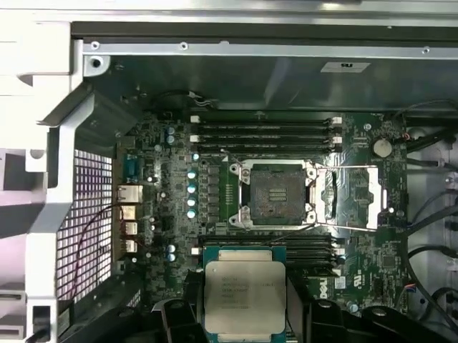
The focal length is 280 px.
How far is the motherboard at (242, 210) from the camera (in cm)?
29.9
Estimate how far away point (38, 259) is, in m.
0.15
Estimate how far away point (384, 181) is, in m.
0.31
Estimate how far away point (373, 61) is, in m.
0.17
